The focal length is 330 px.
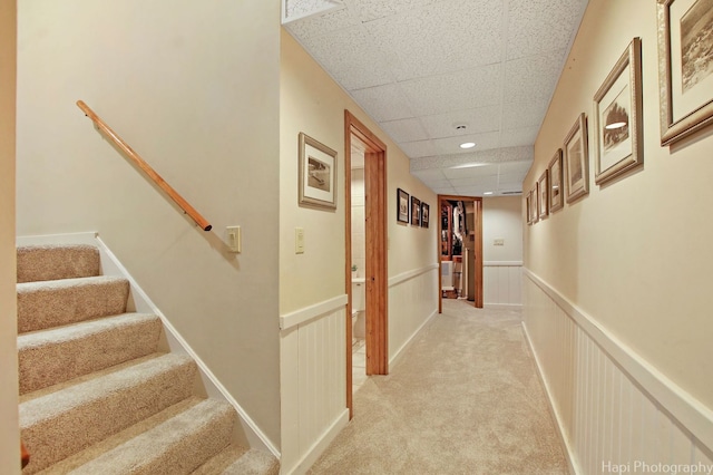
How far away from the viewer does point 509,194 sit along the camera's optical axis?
6082mm

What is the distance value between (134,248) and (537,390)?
3.15 meters

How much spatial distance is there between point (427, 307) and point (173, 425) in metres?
3.90

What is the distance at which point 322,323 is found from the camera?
195 cm

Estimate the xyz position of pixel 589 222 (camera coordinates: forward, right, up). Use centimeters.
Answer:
(143, 102, 7)

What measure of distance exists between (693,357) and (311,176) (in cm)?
161

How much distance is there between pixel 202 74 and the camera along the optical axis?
179 centimetres

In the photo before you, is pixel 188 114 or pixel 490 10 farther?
pixel 188 114

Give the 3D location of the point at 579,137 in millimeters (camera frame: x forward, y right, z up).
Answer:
(1543, 1057, 472)

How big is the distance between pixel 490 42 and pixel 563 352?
1809 mm

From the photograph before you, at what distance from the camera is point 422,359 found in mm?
3453

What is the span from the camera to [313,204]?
1.85 metres

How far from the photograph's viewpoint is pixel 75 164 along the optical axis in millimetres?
2160

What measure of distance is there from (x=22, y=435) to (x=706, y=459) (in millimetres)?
1931

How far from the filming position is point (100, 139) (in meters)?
2.09

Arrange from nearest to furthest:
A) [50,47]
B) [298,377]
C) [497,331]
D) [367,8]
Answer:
[367,8]
[298,377]
[50,47]
[497,331]

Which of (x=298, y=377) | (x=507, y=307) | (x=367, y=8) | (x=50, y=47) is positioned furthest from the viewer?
(x=507, y=307)

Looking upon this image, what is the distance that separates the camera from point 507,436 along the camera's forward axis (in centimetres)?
205

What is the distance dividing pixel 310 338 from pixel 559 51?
2057 millimetres

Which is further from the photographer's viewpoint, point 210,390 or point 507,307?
point 507,307

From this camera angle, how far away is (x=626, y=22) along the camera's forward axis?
40.5 inches

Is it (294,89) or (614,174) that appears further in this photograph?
(294,89)

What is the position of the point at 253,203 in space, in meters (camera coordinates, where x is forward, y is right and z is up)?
(1.64, -0.52, 0.17)
